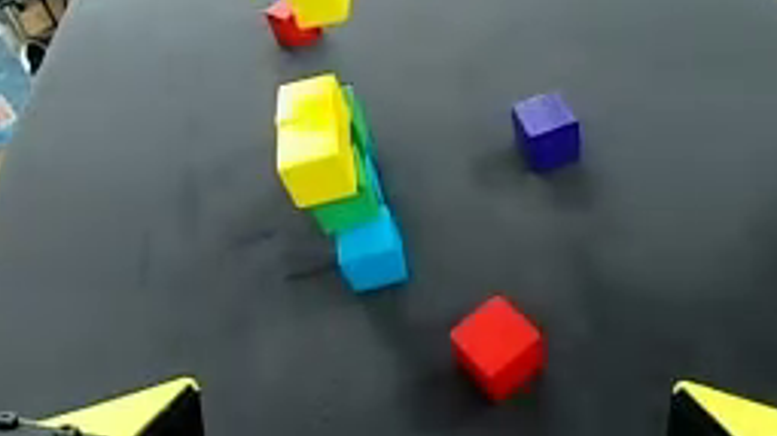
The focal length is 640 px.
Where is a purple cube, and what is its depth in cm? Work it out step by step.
Position in the image: (546, 129)
Endpoints: (536, 96), (559, 165)
Span in pixels = √((559 - 536)² + (165 - 96)²) = 73 px
Actual span ≈ 4.2 cm
Distance = focal length · actual span / span in pixels = 640 · 4.2 / 73 = 36.8 cm
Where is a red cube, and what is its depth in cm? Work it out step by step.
Position in the image: (501, 349)
Endpoints: (470, 372), (529, 323)
Span in pixels = √((529 - 470)² + (372 - 323)²) = 77 px
Actual span ≈ 3.4 cm
Distance = focal length · actual span / span in pixels = 640 · 3.4 / 77 = 28.3 cm
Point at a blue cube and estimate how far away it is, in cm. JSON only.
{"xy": [373, 257], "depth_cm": 32.2}
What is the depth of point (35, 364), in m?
0.341
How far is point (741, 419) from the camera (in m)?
0.087
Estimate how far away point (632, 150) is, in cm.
37.1
